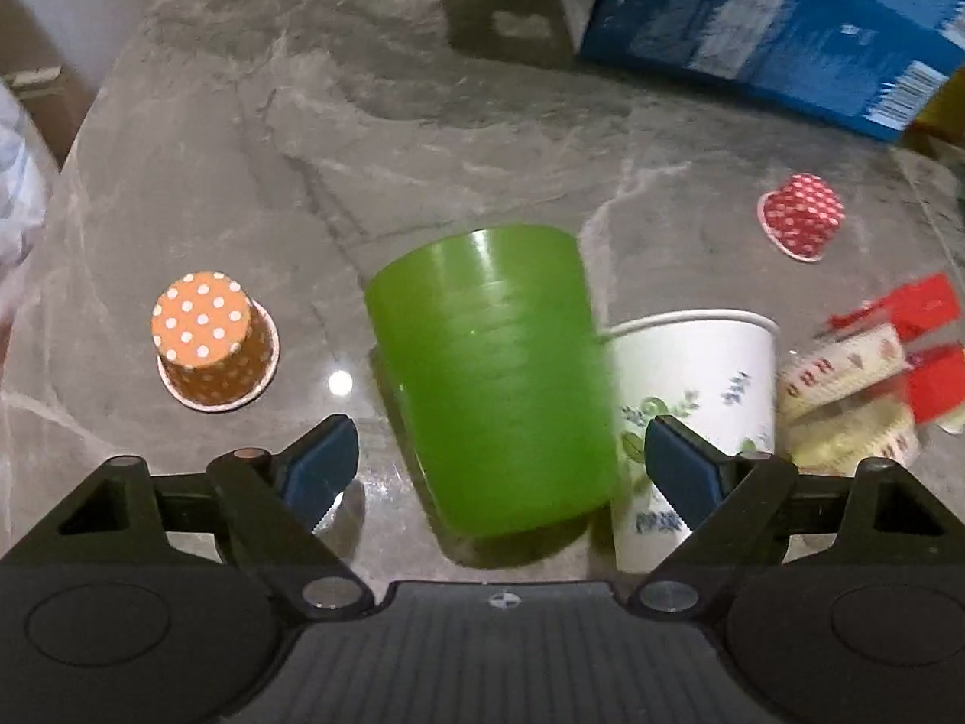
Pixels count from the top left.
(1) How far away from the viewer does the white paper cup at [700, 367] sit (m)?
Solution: That's 0.160 m.
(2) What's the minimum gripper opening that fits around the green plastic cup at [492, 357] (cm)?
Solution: 6.2 cm wide.
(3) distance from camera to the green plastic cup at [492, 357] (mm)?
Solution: The camera is 151 mm from the green plastic cup at [492, 357].
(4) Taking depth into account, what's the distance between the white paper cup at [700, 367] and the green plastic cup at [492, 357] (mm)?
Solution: Just about 62 mm.
